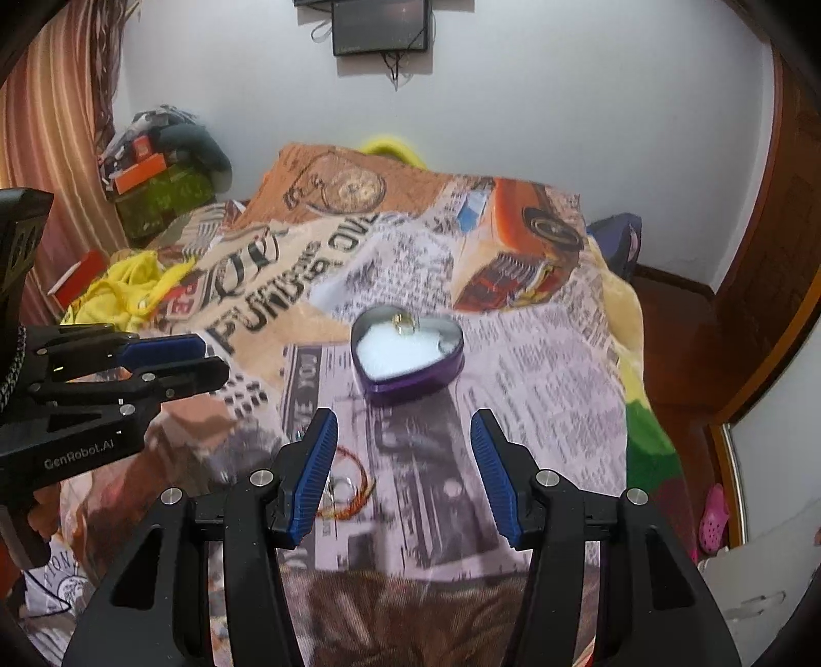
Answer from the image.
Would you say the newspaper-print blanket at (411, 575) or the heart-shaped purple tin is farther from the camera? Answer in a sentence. The heart-shaped purple tin is the more distant one.
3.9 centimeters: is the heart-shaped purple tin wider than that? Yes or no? yes
